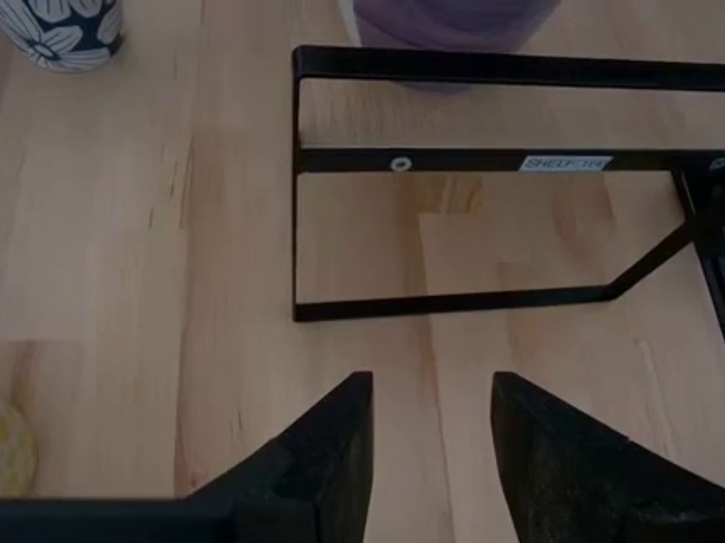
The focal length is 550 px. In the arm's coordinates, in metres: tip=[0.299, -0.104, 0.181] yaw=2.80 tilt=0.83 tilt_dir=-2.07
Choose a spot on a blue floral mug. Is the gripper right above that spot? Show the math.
Blue floral mug: pixel (64, 32)
Where the gripper would land: (349, 511)
Gap right in the picture ≈ -0.180 m
Gap up in the picture ≈ 0.249 m
Picture right, in the arm's axes = (cos(yaw), sin(yaw)) = (cos(2.80), sin(2.80)) = (-0.942, 0.335)
Picture up, in the arm's axes = (-sin(yaw), cos(yaw)) = (-0.335, -0.942)
Move = gap right * picture right + gap up * picture up = -0.180 * (-0.942, 0.335) + 0.249 * (-0.335, -0.942) = (0.086, -0.295) m
New position = tip + move = (0.299, -0.104) + (0.086, -0.295) = (0.385, -0.399) m
Length of the move = sqrt(0.086^2 + (-0.295)^2) = 0.307 m
Lined up (within 0.02 m)? 0.307 >= 0.02, so no
